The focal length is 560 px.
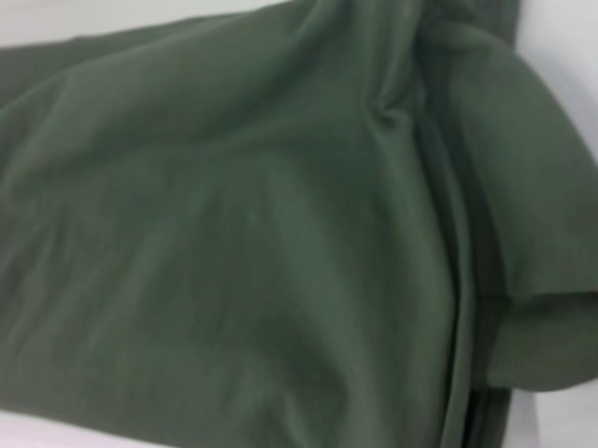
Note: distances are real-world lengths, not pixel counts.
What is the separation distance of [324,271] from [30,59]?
25.5cm

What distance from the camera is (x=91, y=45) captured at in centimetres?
34.9

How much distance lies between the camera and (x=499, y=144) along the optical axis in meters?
0.236

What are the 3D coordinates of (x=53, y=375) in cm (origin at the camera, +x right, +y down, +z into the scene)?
(-12.1, 7.2, 27.5)

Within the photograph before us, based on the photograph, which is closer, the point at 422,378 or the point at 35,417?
the point at 422,378

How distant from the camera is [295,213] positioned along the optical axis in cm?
25.5

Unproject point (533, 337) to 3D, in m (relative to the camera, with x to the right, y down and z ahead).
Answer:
(0.083, 0.041, 0.208)

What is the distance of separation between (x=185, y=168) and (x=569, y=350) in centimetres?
19.2

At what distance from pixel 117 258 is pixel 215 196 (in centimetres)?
5.9

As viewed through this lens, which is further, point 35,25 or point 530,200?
point 35,25

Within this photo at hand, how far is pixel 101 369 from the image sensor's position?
0.872 feet

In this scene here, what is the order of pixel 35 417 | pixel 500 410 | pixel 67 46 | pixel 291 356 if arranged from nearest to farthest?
pixel 500 410
pixel 291 356
pixel 35 417
pixel 67 46

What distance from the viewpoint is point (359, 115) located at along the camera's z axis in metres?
0.263

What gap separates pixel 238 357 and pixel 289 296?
3.4 centimetres

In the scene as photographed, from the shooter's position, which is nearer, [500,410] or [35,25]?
[500,410]

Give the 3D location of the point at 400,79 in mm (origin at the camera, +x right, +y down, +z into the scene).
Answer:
(44, -66, 259)

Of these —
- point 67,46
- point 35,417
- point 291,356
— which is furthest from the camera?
point 67,46

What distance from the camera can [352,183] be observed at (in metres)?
0.254

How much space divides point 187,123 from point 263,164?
5.2 centimetres

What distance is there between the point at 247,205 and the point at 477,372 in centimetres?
12.7

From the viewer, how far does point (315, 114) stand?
272 millimetres

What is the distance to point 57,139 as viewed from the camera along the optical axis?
31.8 cm

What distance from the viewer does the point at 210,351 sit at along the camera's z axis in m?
0.249
